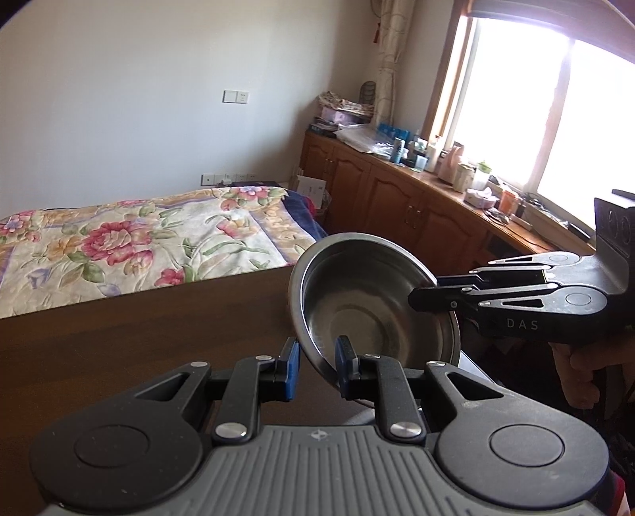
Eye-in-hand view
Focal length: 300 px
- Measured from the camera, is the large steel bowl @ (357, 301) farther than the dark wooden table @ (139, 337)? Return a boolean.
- false
